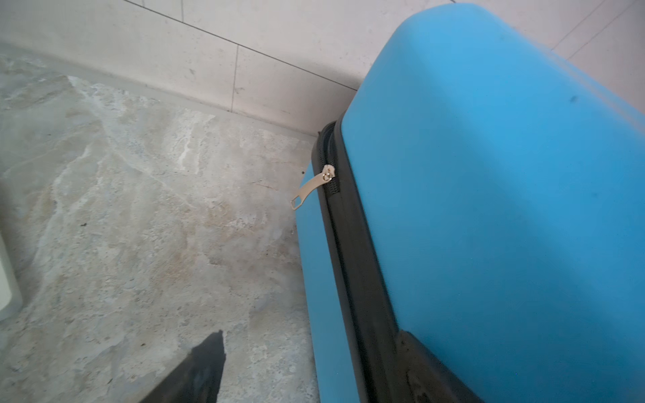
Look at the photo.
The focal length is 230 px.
[request] alignment move for the luggage seen at (471, 216)?
[reply] The offset is 57 mm to the right and 51 mm up.
[request] Could you estimate how far the luggage seen at (471, 216) is from the camera?
[reply] It's 79 mm away.
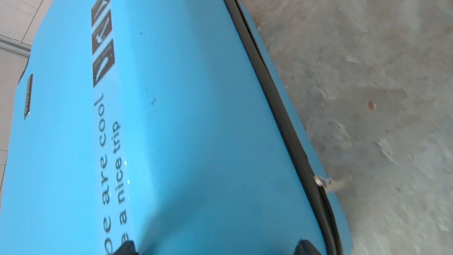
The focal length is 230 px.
[request] alignment move for the luggage seen at (161, 151)?
[reply] The offset is 20 mm to the left and 31 mm up.
[request] Could you estimate how far the luggage seen at (161, 151) is from the camera?
[reply] It's 100 mm away.
